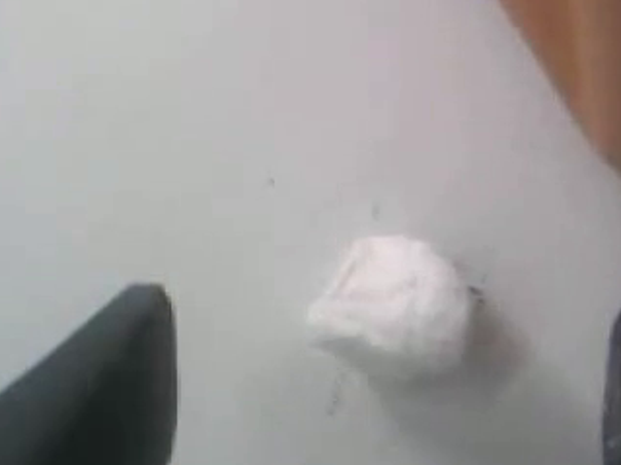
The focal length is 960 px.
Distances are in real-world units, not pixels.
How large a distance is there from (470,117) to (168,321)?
0.061 m

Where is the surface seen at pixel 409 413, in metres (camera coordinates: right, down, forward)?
(0.015, 0.027, 0.151)

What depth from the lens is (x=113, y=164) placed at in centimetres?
15.8

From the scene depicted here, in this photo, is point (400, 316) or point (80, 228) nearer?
point (400, 316)

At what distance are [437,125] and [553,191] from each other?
21 millimetres

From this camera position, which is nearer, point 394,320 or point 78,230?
point 394,320

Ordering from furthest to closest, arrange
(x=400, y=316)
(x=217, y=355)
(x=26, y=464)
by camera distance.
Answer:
(x=217, y=355)
(x=400, y=316)
(x=26, y=464)

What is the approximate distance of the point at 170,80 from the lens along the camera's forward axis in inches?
6.17

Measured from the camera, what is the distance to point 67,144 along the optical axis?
0.159 metres

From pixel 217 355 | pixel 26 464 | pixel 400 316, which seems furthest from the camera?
pixel 217 355

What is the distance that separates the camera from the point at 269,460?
0.154 metres

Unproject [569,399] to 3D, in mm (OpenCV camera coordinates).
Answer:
(39, 25, 147)

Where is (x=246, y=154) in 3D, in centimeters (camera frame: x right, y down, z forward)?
(-1.0, -1.2, 15.5)

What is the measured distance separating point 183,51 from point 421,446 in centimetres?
7.3

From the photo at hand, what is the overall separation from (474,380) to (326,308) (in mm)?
27

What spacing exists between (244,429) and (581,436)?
2.01 inches

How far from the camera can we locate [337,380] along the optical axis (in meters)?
0.152

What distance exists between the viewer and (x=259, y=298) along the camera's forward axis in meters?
0.154

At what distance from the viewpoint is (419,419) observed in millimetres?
150

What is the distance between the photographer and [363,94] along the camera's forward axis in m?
0.152

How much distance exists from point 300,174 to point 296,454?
0.043 m

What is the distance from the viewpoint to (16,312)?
0.160m
